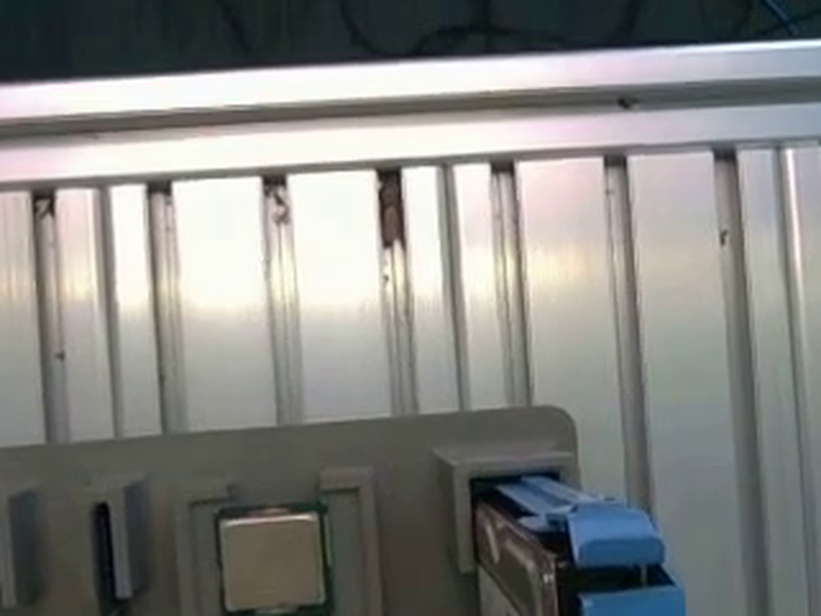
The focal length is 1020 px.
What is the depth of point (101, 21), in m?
1.20
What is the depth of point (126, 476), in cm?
33.7
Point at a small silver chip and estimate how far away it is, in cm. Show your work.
Position in the image: (272, 548)
Edges: (268, 508), (276, 613)
Apparent size = sqrt((276 - 268)^2 + (613 - 508)^2) = 105 px
True size: about 3.4 cm
Distance = focal length * true size / apparent size = 1020 * 3.4 / 105 = 33.0 cm
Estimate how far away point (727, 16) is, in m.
1.23
